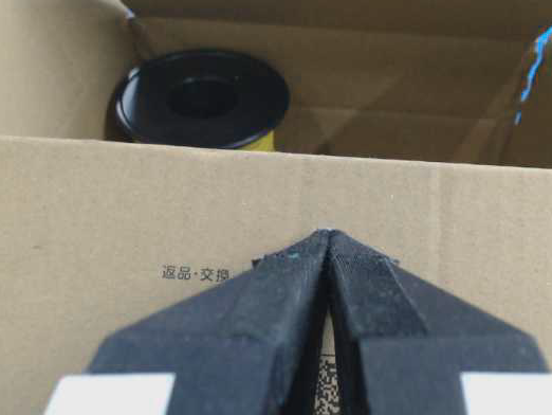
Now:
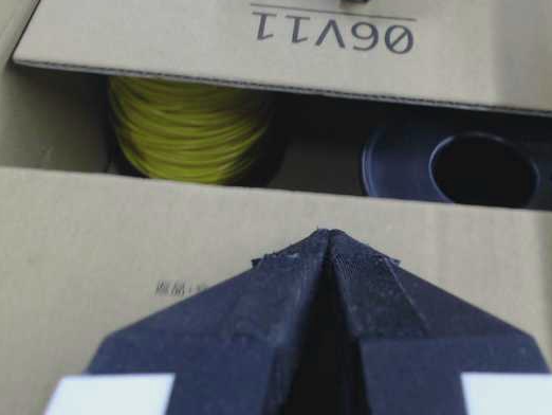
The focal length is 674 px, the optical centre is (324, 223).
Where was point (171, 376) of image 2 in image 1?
on the gripper
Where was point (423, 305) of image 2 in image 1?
on the gripper
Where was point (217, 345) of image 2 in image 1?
on the gripper
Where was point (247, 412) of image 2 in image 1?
on the gripper
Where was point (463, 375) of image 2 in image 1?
on the gripper
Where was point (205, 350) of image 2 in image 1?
on the gripper
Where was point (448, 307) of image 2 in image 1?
on the gripper
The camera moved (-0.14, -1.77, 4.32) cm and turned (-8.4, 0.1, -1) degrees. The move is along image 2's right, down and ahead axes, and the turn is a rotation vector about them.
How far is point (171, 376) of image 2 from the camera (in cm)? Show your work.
Match in image 1: it moves with the camera, so can't triangulate
Depth by eye ≈ 7.0 cm
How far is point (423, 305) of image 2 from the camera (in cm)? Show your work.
Match in image 1: it moves with the camera, so can't triangulate
Depth by eye ≈ 9.2 cm
